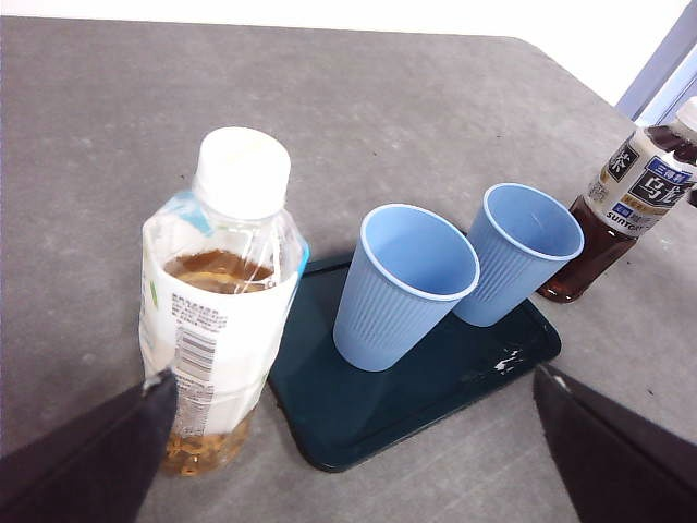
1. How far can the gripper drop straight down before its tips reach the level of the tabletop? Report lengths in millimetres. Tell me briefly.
The fingertips are 210 millimeters off the tabletop.
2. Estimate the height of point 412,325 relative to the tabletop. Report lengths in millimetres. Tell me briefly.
Measured up from the tabletop, point 412,325 is at 78 millimeters.
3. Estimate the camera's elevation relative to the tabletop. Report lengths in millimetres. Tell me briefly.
The lens's height over the tabletop is 315 millimeters.
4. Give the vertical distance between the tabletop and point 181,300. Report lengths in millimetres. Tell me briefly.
Measured up from the tabletop, point 181,300 is at 162 millimeters.
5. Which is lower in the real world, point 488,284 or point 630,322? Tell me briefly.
Of point 488,284 and point 630,322, point 630,322 is lower.
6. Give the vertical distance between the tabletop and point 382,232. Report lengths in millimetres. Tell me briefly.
Point 382,232 is 91 millimeters above the tabletop.
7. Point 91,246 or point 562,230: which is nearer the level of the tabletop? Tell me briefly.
The one that's lower is point 91,246.
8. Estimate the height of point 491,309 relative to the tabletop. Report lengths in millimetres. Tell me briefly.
Point 491,309 is 33 millimeters above the tabletop.
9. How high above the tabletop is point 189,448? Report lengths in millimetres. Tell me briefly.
Measured up from the tabletop, point 189,448 is at 43 millimeters.
